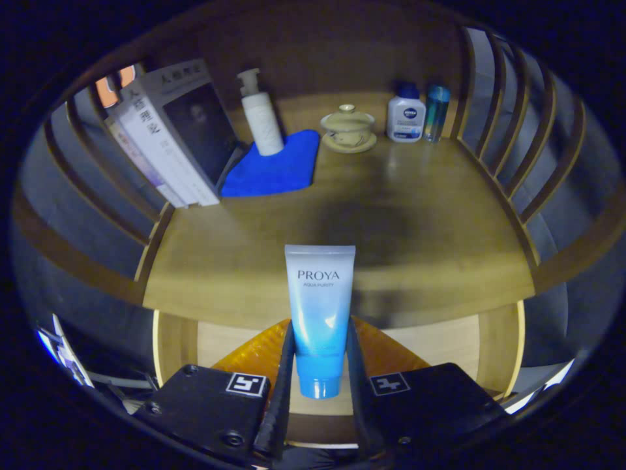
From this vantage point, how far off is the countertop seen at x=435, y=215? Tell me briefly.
Looking through the camera, the countertop seen at x=435, y=215 is about 218 millimeters away.
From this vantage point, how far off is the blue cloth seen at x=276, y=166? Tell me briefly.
Looking through the camera, the blue cloth seen at x=276, y=166 is about 286 millimeters away.
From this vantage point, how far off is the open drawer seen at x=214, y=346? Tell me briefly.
Looking through the camera, the open drawer seen at x=214, y=346 is about 280 millimeters away.
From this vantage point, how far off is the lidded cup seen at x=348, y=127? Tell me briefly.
Looking through the camera, the lidded cup seen at x=348, y=127 is about 251 millimeters away.
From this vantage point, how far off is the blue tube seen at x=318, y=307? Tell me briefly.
Looking through the camera, the blue tube seen at x=318, y=307 is about 115 millimeters away.
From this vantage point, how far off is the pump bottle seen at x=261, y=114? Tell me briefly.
Looking through the camera, the pump bottle seen at x=261, y=114 is about 255 millimeters away.
